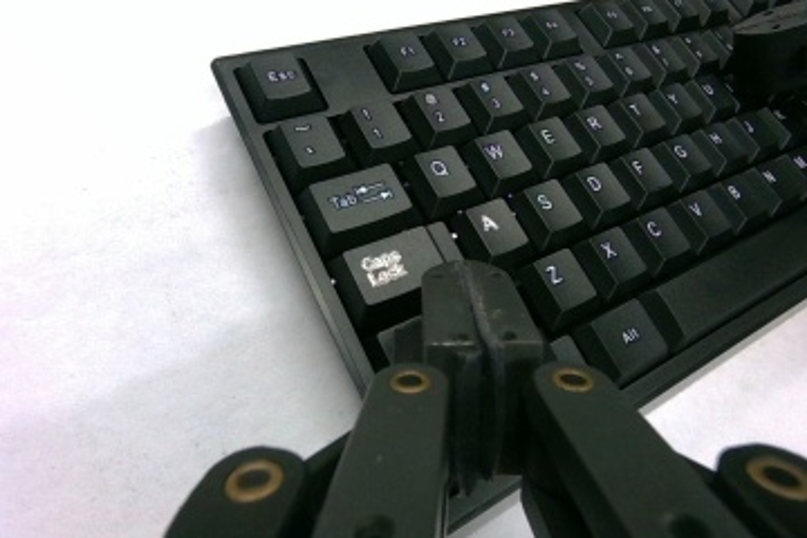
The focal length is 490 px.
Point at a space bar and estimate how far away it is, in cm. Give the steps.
Pixel: (727, 285)
Edges: (754, 236), (783, 286)
Size in the image = √((783 − 754)² + (286 − 236)²) = 58 px
Real size ≈ 1.7 cm
Depth = focal length × real size / size in the image = 490 × 1.7 / 58 = 14.4 cm
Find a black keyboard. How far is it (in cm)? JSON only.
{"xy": [534, 140], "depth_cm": 14.0}
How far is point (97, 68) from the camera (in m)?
0.142
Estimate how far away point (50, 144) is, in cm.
12.7
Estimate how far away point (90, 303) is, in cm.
11.1
